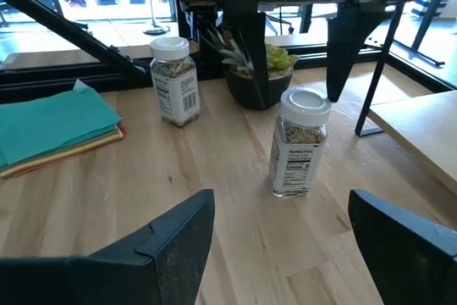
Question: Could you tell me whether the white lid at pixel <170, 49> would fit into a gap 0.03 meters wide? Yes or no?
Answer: no

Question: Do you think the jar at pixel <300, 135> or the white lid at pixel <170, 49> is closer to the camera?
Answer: the jar

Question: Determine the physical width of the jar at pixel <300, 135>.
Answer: 0.045 meters

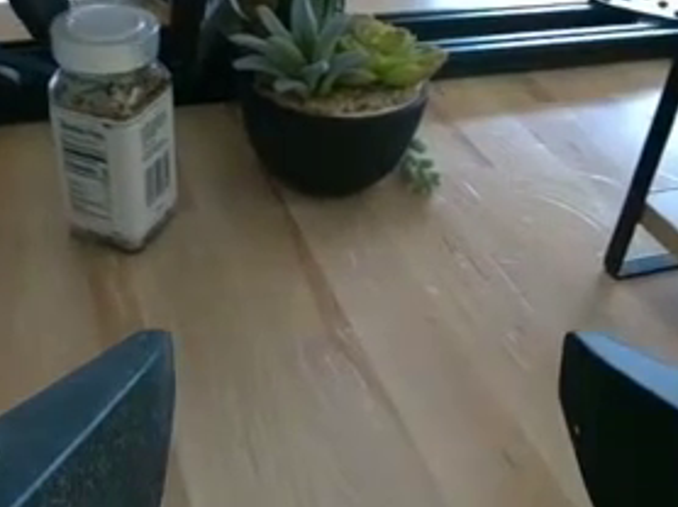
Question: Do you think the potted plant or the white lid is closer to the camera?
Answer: the white lid

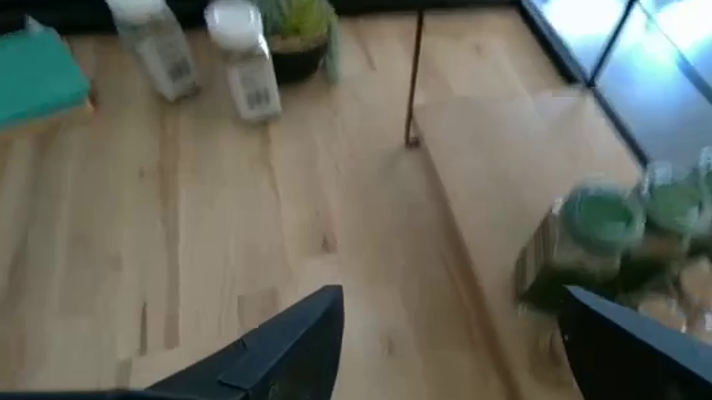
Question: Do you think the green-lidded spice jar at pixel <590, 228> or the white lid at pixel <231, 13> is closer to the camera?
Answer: the green-lidded spice jar

